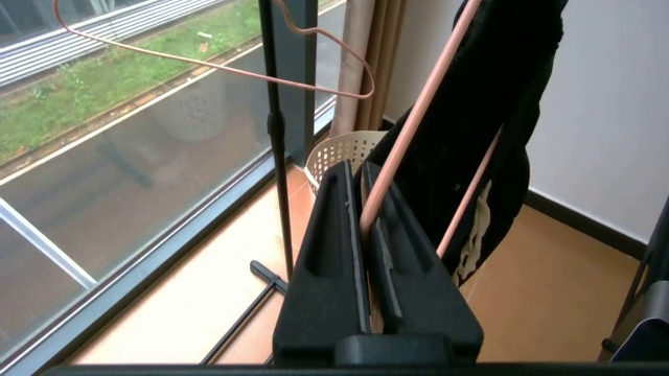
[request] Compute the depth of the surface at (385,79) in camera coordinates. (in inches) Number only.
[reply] 56.2
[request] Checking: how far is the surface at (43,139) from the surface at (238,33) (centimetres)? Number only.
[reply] 64.6
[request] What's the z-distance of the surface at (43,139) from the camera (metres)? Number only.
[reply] 0.805
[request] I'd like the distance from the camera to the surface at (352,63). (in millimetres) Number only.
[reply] 1289
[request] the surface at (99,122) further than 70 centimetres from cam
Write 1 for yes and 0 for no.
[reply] 1
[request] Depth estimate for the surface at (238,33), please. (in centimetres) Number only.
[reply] 113.9
